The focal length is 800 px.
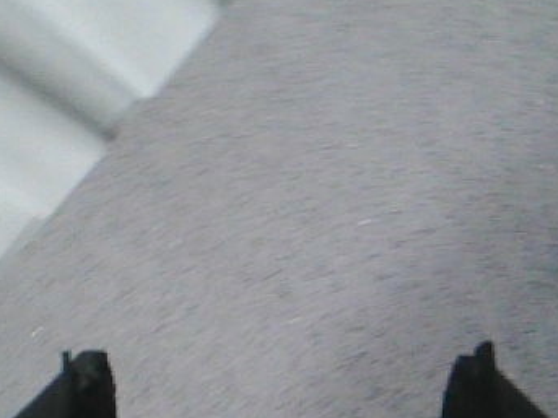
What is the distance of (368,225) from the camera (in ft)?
1.55

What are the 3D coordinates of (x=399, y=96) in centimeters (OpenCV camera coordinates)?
(7.5, -7.0, 49.7)

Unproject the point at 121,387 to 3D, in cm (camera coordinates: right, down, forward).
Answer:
(-9.7, 11.0, 49.8)

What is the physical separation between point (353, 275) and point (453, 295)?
5.9cm

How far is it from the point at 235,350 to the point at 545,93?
23.4cm

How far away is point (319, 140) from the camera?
1.669 ft

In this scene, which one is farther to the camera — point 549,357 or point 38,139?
point 38,139

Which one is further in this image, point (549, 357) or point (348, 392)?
point (348, 392)

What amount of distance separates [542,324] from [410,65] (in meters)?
0.18

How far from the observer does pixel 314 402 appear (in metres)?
0.45

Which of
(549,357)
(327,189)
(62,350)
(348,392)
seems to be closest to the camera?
(549,357)

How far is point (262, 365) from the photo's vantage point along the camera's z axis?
466mm

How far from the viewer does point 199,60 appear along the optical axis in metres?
0.57

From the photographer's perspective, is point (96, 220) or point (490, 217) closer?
point (490, 217)

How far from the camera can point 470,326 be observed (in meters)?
0.43

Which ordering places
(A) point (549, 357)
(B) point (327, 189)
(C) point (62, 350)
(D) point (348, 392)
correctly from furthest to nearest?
(C) point (62, 350) → (B) point (327, 189) → (D) point (348, 392) → (A) point (549, 357)

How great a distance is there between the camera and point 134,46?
545 millimetres

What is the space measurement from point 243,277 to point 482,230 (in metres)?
0.15

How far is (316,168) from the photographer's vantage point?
0.50 m

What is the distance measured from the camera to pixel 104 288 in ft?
1.75

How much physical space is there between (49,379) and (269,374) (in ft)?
0.51

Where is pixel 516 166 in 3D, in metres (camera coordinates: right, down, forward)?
(0.133, -0.024, 0.450)

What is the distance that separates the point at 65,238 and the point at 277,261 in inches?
6.49
